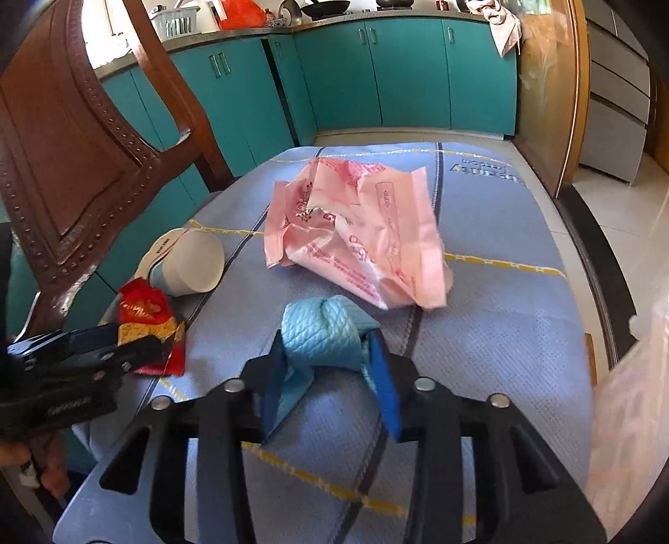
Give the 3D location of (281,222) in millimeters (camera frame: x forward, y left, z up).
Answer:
(183, 37, 36)

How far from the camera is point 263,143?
100.3 cm

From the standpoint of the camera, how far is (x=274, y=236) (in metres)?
0.188

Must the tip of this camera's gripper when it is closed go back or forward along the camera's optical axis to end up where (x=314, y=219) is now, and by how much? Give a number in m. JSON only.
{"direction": "forward", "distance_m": 0.027}

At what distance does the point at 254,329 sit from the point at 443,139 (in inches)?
58.77

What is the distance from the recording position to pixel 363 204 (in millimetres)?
149

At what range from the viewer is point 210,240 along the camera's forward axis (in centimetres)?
19.3

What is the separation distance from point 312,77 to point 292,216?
1530 mm

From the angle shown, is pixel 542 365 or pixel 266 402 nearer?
pixel 266 402

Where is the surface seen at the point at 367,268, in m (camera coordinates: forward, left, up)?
(0.127, -0.018, 0.002)

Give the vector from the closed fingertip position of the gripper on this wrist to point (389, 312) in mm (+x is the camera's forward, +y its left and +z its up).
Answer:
(21, -33, 12)

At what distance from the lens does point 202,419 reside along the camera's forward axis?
5.9 centimetres

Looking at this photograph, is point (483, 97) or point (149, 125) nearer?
point (149, 125)

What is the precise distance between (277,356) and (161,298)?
0.427 feet

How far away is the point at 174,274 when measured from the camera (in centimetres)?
16.8

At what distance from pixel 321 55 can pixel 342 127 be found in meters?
0.505

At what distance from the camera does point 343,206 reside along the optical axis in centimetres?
15.3

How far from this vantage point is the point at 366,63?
1075 mm

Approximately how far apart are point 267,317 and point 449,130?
5.237 feet

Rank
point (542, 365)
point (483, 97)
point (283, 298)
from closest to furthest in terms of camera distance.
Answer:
1. point (542, 365)
2. point (283, 298)
3. point (483, 97)

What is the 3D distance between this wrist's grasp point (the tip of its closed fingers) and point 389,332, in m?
0.034

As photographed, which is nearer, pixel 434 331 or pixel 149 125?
pixel 434 331

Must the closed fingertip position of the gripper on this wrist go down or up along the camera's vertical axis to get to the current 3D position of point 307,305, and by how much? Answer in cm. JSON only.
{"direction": "up", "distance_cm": 2.1}

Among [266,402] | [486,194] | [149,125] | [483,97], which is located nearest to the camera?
[266,402]

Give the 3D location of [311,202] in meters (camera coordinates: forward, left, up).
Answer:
(0.162, 0.013, 0.045)

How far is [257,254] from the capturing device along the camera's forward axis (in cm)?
21.6
